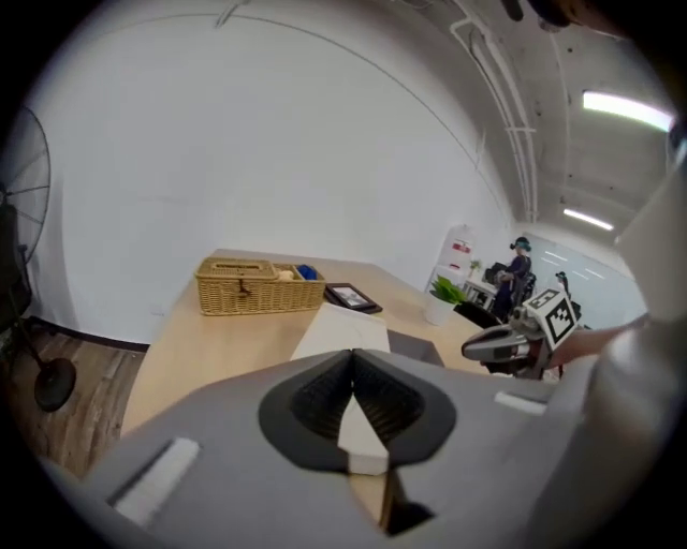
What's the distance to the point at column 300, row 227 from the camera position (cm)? Around 85.2 centimetres
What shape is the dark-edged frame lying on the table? Rectangular
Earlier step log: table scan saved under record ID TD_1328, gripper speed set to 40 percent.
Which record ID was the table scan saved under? The table scan was saved under record ID TD_1328.
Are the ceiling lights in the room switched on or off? The ceiling lights are switched on.
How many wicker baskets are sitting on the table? One
